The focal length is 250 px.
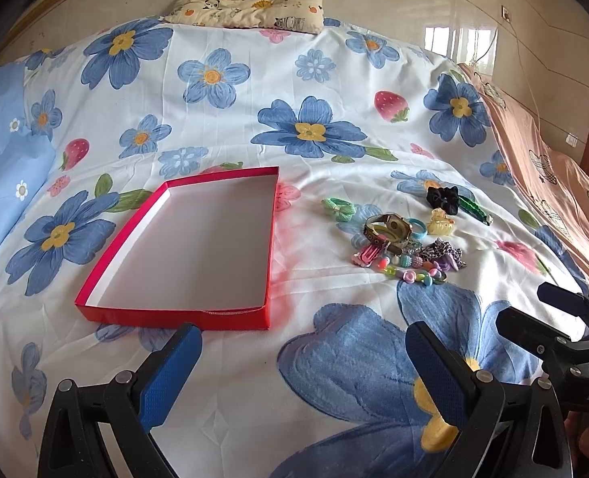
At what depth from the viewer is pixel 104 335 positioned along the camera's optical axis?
17.9 centimetres

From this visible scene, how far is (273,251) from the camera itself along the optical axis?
27.0 cm

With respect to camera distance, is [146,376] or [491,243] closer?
[146,376]

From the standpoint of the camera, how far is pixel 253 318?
17.3 centimetres

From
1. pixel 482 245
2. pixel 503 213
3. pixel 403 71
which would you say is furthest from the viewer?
pixel 403 71

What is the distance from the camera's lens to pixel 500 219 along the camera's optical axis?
0.342 meters

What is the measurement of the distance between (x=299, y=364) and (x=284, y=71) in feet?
2.173

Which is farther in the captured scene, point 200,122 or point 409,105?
point 409,105

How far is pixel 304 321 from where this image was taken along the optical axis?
19.3 cm

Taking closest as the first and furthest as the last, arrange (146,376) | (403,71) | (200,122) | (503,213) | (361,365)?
(146,376), (361,365), (503,213), (200,122), (403,71)

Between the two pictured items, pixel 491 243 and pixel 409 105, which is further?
pixel 409 105

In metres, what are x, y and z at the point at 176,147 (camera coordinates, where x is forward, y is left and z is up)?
(0.510, 0.278, 0.217)

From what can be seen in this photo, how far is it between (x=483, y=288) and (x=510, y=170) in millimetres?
612

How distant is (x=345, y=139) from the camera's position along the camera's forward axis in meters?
0.577

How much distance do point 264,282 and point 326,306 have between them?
0.204 ft

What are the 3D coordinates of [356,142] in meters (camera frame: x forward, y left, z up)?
(0.569, -0.151, 0.241)

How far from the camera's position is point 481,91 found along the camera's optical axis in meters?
0.594

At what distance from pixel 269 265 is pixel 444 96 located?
31.90 inches

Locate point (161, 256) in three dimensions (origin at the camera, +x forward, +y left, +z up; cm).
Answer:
(27.2, 16.3, -1.9)

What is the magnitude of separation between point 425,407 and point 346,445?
0.063 metres

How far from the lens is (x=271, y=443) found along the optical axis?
11.3cm

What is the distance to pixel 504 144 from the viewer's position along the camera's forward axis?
1.757ft
